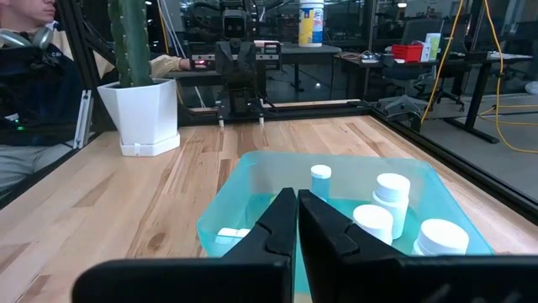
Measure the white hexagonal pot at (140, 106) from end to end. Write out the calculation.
Physical size: about 13.3 cm
Edges: (137, 87), (142, 155)
Apparent size = sqrt((142 - 137)^2 + (155 - 87)^2) = 68 px
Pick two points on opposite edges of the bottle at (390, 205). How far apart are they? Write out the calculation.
Physical size: about 3.6 cm
Edges: (373, 202), (406, 209)
Apparent size = sqrt((406 - 373)^2 + (209 - 202)^2) = 34 px
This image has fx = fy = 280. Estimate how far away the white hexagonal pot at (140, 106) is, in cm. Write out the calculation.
Depth = focal length * physical size / apparent size = 280 * 13.3 / 68 = 54.8 cm
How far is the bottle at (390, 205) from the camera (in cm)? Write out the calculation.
Depth = focal length * physical size / apparent size = 280 * 3.6 / 34 = 29.6 cm
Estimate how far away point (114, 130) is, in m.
0.689
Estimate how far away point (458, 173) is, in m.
0.455
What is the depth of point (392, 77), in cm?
236.4
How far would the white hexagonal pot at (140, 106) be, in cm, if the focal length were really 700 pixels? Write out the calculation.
Depth = focal length * physical size / apparent size = 700 * 13.3 / 68 = 136.9 cm
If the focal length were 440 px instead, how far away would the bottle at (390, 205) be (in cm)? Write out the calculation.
Depth = focal length * physical size / apparent size = 440 * 3.6 / 34 = 46.6 cm
